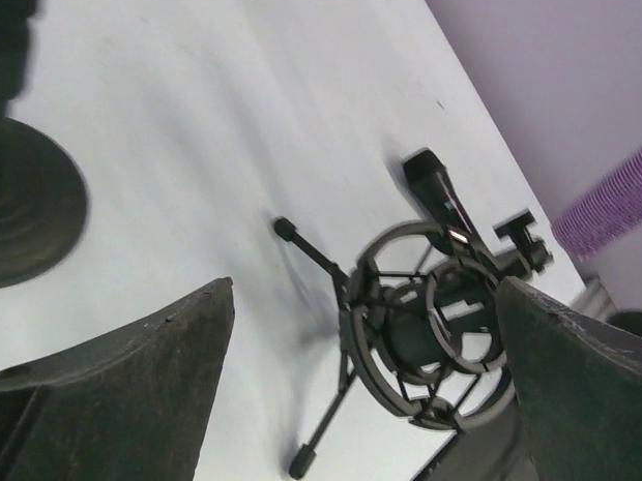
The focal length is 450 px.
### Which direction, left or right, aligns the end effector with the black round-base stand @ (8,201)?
left

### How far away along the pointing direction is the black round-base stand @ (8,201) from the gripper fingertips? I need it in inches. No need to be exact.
4

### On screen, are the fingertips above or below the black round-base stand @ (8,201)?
below

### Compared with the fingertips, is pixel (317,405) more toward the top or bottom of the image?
bottom

